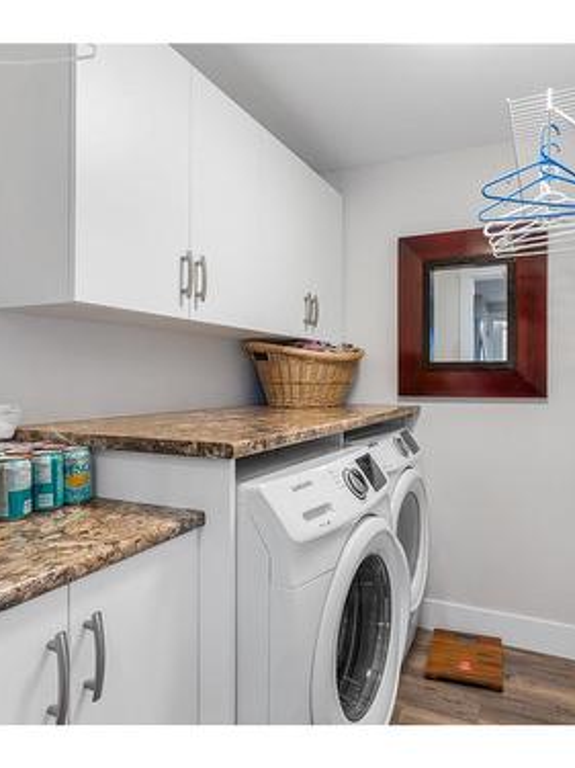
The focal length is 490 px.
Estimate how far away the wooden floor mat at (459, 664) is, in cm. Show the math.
Opposite edges: (427, 651), (504, 666)
Real size: about 32.5 cm
Apparent size = sqrt((504 - 427)^2 + (666 - 651)^2) = 78 px
Distance = focal length * real size / apparent size = 490 * 32.5 / 78 = 204.2 cm
